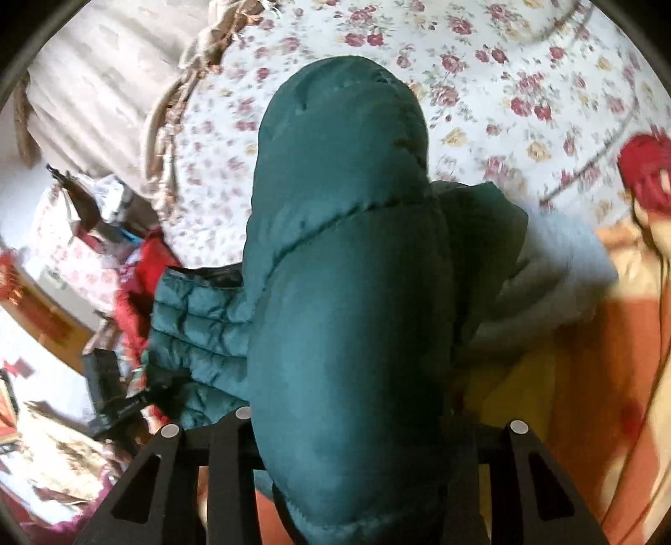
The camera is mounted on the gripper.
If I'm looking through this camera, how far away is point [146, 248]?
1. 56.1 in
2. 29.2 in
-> 2.
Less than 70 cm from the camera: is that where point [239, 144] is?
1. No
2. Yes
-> 2.
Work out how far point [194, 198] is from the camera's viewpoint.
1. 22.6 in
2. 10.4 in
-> 1.
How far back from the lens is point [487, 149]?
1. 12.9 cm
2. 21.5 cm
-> 2.
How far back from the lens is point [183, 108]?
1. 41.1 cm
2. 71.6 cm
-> 1.
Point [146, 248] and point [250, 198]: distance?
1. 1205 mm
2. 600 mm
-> 2.
